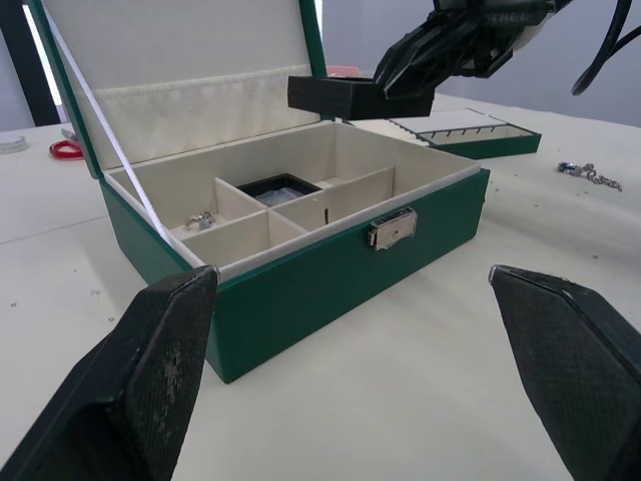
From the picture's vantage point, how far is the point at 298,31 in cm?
39.5

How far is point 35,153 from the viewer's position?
51.9cm

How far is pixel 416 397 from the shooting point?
0.620ft

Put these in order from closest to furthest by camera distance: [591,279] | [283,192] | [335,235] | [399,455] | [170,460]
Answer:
[170,460]
[399,455]
[335,235]
[591,279]
[283,192]

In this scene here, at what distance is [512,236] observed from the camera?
1.073 ft

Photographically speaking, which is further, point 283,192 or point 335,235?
point 283,192

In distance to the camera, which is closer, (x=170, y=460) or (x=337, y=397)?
(x=170, y=460)

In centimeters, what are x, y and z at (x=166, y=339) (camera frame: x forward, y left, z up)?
(6.8, 2.7, -1.7)

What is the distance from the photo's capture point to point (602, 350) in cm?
6.3

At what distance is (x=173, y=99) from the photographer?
327mm

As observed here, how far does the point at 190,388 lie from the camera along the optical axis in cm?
8.0

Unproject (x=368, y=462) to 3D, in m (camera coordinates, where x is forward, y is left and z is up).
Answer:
(0.161, -0.019, -0.092)

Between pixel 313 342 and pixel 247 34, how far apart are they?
0.952ft

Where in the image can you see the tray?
[455, 135]

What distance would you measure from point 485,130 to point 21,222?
553 millimetres

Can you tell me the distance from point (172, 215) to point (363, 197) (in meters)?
0.16

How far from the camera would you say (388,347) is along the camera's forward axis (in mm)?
217

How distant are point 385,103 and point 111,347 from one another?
0.662ft
